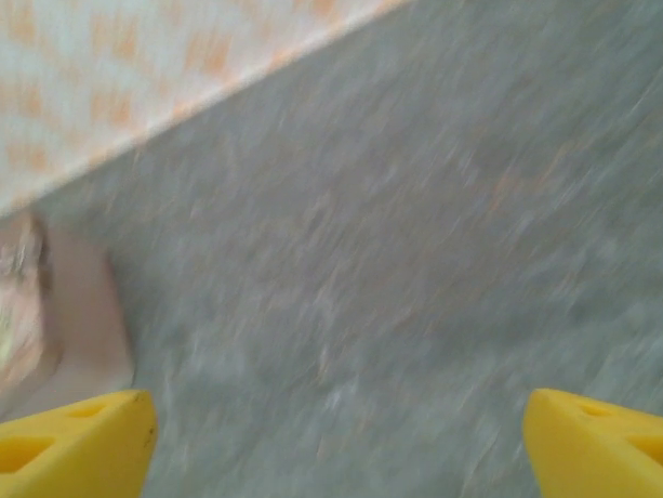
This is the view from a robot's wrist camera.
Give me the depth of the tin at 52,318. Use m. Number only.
0.311

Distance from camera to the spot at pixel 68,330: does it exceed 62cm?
nope

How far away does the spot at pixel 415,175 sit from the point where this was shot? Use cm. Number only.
33.3

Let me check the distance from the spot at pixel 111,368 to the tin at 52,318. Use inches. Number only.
2.4

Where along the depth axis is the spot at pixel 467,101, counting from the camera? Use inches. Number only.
13.6

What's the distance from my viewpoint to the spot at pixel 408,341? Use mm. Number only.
276

